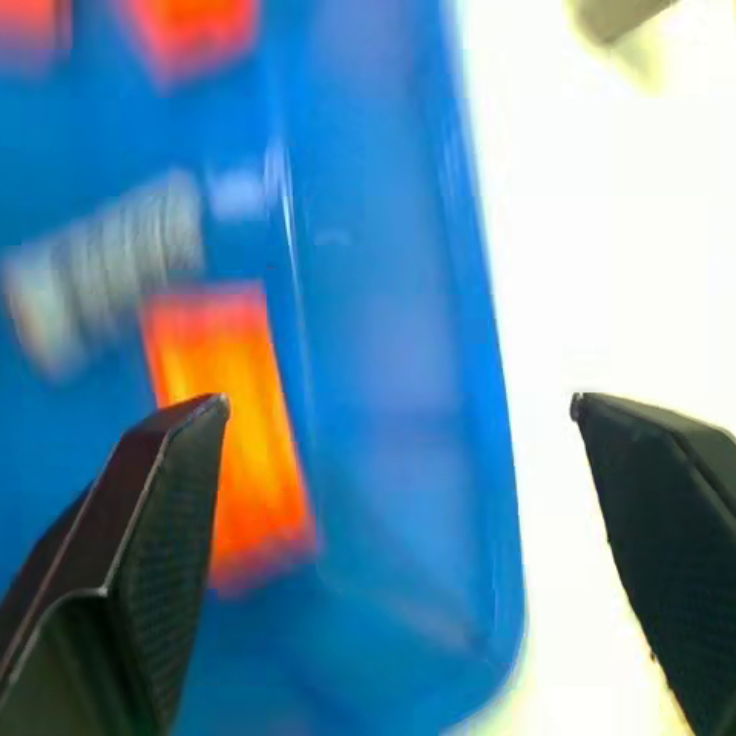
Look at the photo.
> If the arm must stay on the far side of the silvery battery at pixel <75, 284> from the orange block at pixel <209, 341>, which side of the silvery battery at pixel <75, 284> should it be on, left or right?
left
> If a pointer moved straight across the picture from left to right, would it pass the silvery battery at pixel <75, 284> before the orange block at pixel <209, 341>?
yes
